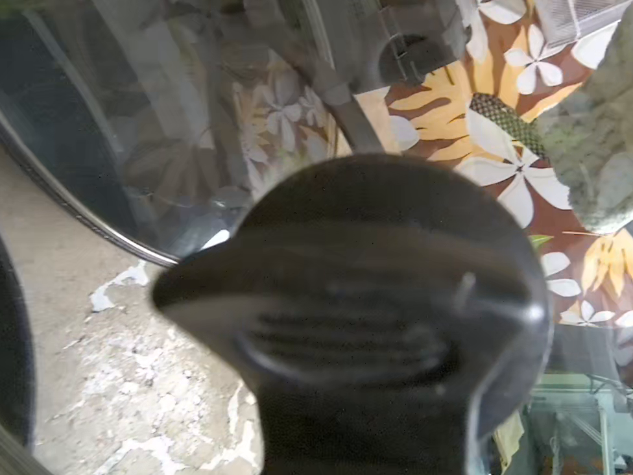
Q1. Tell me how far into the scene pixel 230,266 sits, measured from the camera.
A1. 2.6 in

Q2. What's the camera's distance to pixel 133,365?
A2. 13.3 in

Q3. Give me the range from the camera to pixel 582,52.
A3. 24.6 in

